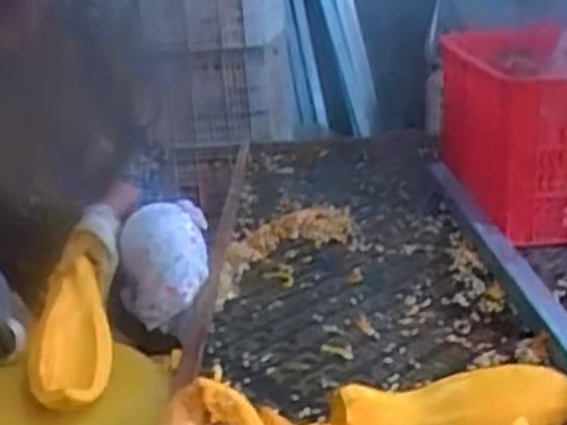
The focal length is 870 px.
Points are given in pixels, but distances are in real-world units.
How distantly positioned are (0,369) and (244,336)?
33.1 cm

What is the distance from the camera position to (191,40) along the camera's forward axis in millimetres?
2263

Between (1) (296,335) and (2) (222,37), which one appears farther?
(2) (222,37)

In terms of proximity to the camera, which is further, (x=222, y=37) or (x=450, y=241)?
(x=222, y=37)

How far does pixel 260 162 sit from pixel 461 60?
20.88 inches

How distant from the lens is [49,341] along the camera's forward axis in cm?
114.2

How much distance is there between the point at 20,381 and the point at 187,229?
327 millimetres

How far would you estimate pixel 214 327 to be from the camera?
4.180 feet

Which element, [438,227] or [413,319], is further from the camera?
[438,227]

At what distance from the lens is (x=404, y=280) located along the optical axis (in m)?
1.410

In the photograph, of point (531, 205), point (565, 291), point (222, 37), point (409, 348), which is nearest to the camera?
point (409, 348)

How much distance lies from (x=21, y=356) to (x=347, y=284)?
0.516 metres

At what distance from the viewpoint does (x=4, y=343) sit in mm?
1258

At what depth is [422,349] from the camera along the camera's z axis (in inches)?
46.68

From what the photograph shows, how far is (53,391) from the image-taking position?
41.92 inches

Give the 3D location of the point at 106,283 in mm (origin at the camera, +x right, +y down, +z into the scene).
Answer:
(-267, 108, 1330)

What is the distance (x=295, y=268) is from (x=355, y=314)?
20.7cm

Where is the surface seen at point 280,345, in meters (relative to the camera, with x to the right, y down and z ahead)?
(-0.004, 0.187, 1.214)

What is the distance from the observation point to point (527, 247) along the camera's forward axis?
1516 millimetres

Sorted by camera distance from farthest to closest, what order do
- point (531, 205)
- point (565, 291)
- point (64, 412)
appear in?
point (531, 205) > point (565, 291) > point (64, 412)

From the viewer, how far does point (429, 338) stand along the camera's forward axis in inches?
47.68

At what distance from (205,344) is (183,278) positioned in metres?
0.116

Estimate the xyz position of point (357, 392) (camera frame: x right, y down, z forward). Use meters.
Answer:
(0.085, 0.206, 0.982)
